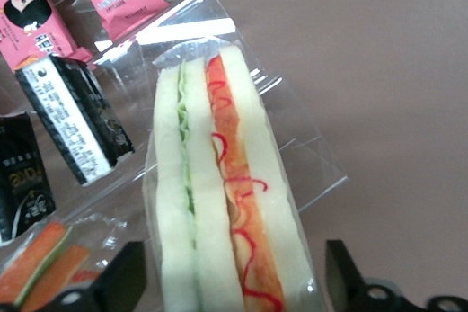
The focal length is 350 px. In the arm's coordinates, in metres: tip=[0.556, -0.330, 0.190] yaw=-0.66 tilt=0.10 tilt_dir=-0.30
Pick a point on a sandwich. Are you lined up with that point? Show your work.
Sandwich: pixel (229, 209)
Where the gripper would land: (238, 247)
Offset right in the picture ~ -0.003 m
Offset up in the picture ~ 0.025 m
Picture right, in the arm's axes = (cos(yaw), sin(yaw)) = (cos(-0.66), sin(-0.66)) = (0.790, -0.613)
Picture up, in the arm's axes = (-sin(yaw), cos(yaw)) = (0.613, 0.790)
Move = offset right * picture right + offset up * picture up = -0.003 * (0.790, -0.613) + 0.025 * (0.613, 0.790) = (0.013, 0.022) m
Goal = tip + move = (0.556, -0.330) + (0.013, 0.022) = (0.569, -0.308) m
Distance to move = sqrt(0.013**2 + 0.022**2) = 0.026 m
Lined up (within 0.02 m)? 0.026 >= 0.02, so no
